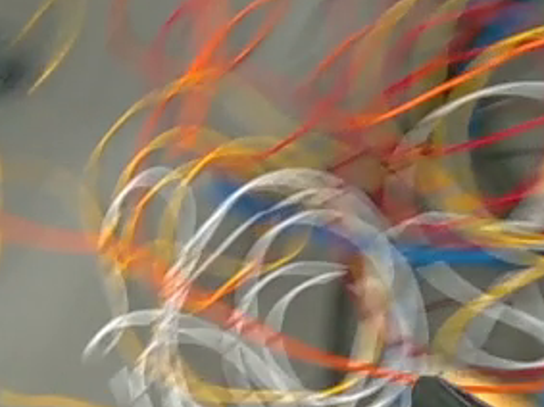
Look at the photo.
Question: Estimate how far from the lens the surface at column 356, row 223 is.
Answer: Estimated at 13.3 in.

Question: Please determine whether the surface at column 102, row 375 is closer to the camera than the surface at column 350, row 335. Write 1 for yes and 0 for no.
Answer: 0

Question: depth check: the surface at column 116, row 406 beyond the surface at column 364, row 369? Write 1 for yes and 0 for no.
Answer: 1

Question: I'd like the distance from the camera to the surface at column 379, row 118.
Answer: It's roughly 13.7 in from the lens.

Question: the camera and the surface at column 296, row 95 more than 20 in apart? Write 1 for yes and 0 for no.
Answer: 0

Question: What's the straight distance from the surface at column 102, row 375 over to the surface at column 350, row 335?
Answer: About 5.3 in.

